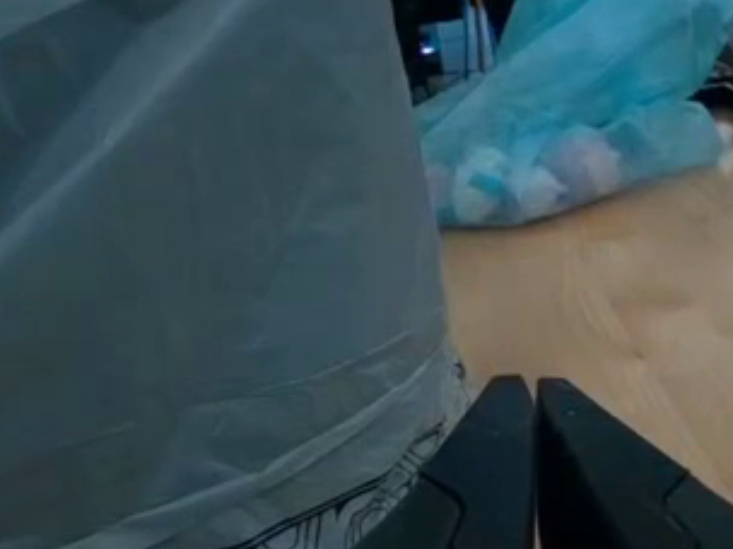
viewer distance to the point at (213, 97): 15 cm
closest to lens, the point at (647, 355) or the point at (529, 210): the point at (647, 355)
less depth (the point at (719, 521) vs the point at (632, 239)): the point at (719, 521)
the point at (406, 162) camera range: 18 cm
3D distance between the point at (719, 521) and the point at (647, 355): 40 cm
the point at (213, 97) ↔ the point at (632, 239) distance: 48 cm
